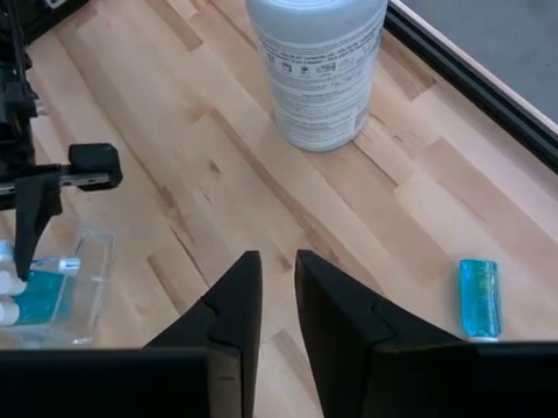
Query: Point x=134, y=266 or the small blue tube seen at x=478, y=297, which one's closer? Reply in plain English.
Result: The nearer one is the small blue tube seen at x=478, y=297.
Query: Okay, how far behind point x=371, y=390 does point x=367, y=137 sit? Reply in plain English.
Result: It's 15.0 in deeper.
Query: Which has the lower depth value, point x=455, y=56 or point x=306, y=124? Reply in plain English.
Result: Looks like point x=306, y=124.
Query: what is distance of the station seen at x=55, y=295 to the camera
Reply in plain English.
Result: 15.2 in.
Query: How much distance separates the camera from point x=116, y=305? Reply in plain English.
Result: Roughly 16.5 in from the viewpoint.
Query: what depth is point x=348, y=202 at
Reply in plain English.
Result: It's 16.7 in away.
